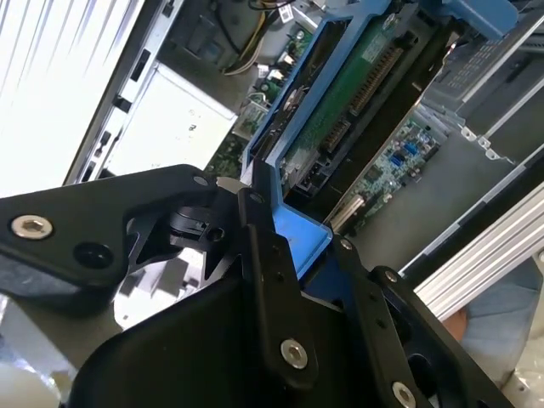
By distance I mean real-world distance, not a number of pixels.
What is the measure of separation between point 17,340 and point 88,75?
263mm

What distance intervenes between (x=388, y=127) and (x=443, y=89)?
256 mm

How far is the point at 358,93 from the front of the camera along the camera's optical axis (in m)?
0.130

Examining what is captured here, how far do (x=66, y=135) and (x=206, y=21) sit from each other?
0.693 feet

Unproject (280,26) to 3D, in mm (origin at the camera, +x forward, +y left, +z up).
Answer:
(394, -10, 209)

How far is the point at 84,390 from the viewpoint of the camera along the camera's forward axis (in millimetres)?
50

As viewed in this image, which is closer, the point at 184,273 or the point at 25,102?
the point at 25,102

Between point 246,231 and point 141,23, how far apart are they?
233 mm

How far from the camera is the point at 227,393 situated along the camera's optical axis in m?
0.059

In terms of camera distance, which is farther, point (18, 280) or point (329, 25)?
point (329, 25)

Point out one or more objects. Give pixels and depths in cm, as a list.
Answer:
- disk (340, 110): 13.4 cm

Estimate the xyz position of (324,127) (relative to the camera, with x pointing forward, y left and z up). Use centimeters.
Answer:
(13.8, -2.2, 3.2)

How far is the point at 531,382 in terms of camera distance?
1.036 metres

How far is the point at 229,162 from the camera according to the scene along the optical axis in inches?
18.56

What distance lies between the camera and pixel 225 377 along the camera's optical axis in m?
0.062

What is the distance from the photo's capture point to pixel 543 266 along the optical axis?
0.954m

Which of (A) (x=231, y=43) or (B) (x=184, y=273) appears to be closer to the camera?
(A) (x=231, y=43)

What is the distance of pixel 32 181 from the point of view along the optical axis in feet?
1.037
